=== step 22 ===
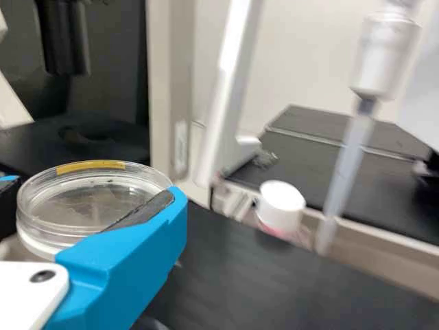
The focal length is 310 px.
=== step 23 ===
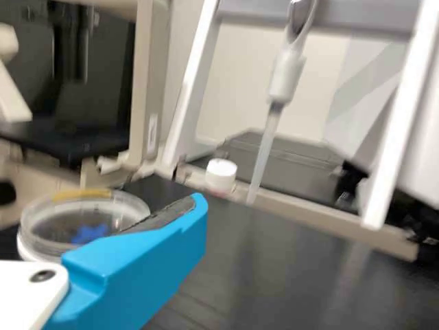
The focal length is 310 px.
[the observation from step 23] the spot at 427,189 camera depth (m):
0.323
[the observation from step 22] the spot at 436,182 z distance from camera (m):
0.410
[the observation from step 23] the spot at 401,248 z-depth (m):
0.365
